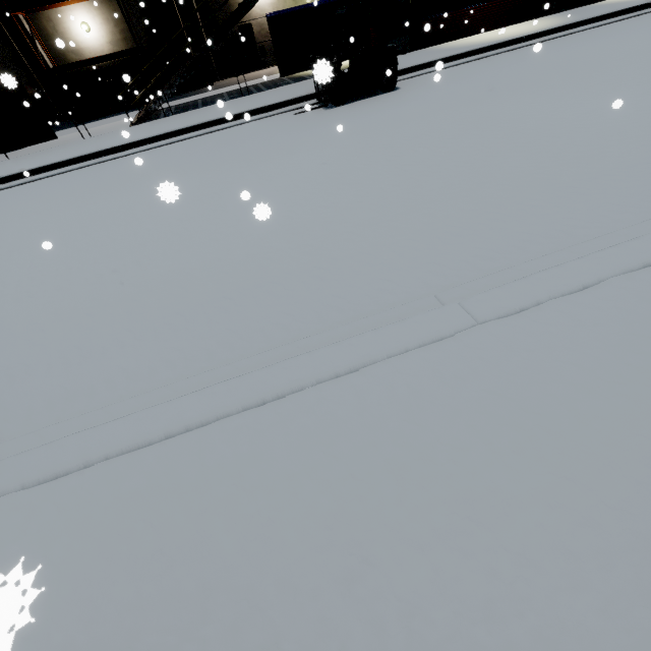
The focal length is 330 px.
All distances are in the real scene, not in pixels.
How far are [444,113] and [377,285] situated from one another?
22.3 ft

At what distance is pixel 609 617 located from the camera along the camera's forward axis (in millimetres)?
1523

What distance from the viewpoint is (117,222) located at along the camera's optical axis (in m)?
6.72

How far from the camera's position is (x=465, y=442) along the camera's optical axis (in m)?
2.18

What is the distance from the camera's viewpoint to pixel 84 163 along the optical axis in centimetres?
1054

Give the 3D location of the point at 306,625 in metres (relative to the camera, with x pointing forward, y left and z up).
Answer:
(1.68, 0.10, -1.55)

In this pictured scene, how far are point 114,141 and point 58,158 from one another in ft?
6.05

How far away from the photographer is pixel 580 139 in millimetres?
5766

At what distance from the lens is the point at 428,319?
2988mm

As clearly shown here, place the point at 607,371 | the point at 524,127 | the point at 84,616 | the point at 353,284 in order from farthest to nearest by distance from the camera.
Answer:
the point at 524,127 → the point at 353,284 → the point at 607,371 → the point at 84,616

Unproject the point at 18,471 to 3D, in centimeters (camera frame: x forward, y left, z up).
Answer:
(259, 244, -116)

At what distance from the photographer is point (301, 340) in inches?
133

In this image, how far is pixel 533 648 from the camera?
150 cm

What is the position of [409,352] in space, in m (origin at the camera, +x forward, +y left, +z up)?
(2.79, -0.72, -0.23)

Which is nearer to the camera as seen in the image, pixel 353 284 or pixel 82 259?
pixel 353 284

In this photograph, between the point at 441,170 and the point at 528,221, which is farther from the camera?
the point at 441,170

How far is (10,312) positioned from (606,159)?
9480mm

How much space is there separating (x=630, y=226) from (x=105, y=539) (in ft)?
19.0

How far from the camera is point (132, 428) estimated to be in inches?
105

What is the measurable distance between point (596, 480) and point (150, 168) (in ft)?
36.3

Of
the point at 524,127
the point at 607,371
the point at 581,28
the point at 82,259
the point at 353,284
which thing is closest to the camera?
the point at 607,371

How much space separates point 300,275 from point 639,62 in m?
11.0

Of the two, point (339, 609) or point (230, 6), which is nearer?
point (339, 609)
